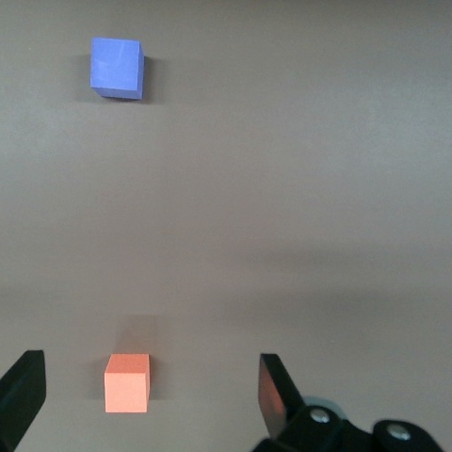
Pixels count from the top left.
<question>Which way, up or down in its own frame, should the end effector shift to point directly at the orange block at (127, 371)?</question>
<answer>down</answer>
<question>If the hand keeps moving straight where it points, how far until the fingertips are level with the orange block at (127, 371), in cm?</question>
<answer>35.1 cm</answer>
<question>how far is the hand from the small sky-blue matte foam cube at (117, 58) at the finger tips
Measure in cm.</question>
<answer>40.6 cm</answer>
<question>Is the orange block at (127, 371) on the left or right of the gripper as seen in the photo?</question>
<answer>left</answer>
